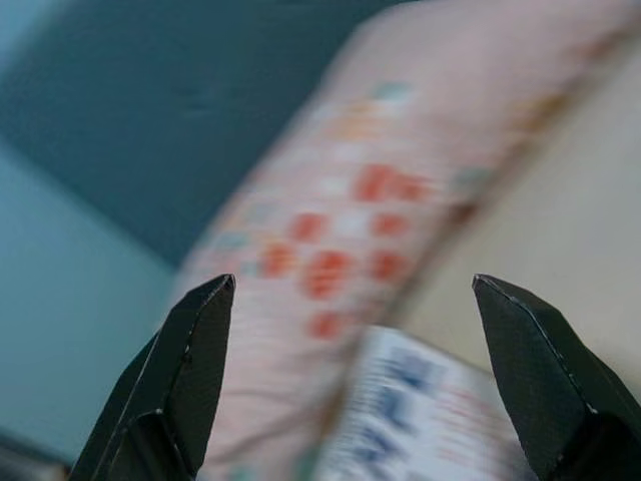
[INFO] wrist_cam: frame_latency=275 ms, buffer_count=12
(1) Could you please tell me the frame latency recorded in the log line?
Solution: The recorded frame latency is 275 ms.
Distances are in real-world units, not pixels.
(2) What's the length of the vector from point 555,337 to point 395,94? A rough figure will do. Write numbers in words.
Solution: Twenty-eight centimetres
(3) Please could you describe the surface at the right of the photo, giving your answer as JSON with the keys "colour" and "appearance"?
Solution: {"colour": "pale beige or off-white", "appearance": "plain and blurry"}
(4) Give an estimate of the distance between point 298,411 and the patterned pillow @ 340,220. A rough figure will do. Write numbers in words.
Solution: Fifteen centimetres
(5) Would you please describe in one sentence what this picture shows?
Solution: A blurry, tilted view between two dark gripper fingers shows a pale pink pillow-like object with orange-red spots, next to a white item with blue and reddish markings on a pale surface, with a blue-green background.
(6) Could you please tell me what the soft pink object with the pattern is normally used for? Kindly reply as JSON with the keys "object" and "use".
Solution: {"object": "pillow or cushion", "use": "resting the head or body on comfortably"}
